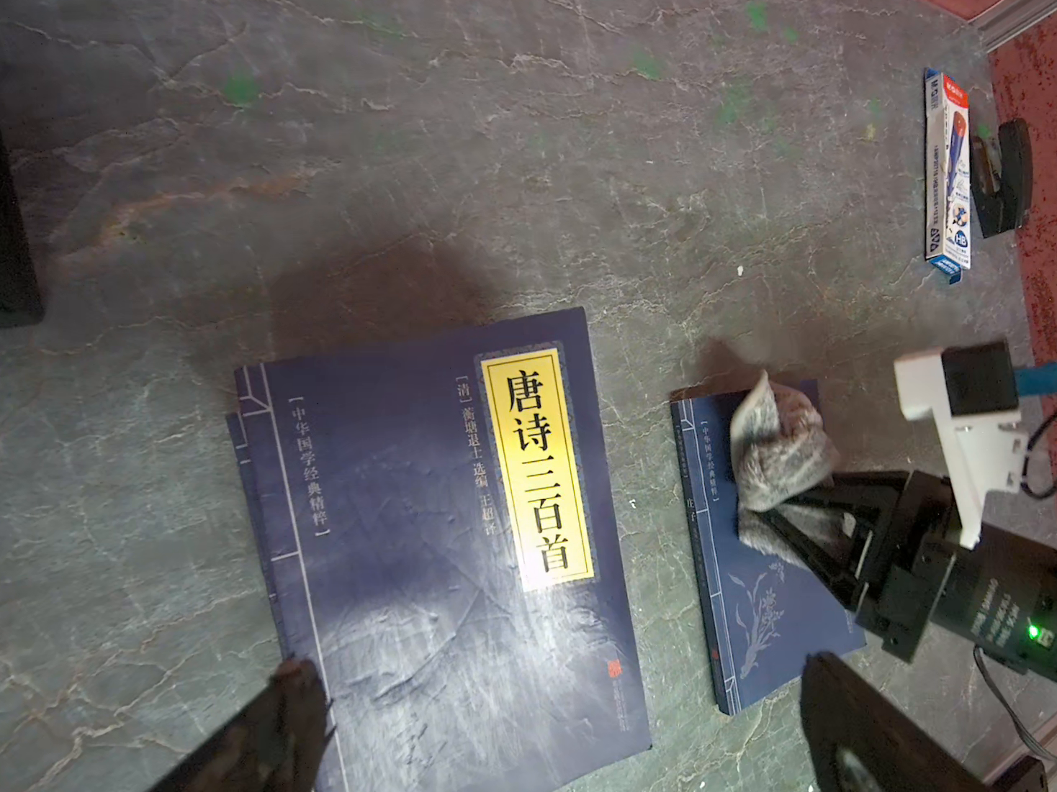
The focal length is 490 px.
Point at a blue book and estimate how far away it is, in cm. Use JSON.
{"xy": [773, 617], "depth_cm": 32.2}
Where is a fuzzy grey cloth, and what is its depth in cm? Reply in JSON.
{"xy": [783, 455], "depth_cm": 28.8}
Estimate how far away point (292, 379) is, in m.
0.176
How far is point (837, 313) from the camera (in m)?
0.402
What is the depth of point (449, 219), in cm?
26.0
